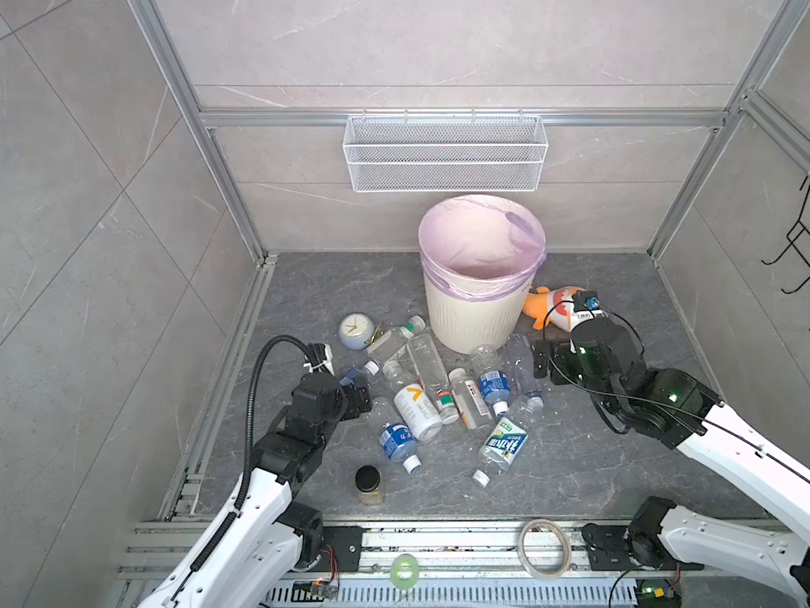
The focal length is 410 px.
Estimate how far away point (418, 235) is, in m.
0.843
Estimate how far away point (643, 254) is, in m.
1.250
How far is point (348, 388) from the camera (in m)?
0.730
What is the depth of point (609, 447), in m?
0.873
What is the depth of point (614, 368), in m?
0.519
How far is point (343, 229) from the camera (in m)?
1.188
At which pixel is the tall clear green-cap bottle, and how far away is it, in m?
(422, 350), 1.010 m
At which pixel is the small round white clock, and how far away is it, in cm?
(355, 328), 101.0 cm
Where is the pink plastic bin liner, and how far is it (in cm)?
(474, 248), 101.5 cm
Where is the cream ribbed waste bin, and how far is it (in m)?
(459, 324), 0.909 m
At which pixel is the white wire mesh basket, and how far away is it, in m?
(511, 161), 0.893 m
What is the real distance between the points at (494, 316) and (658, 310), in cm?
51.7
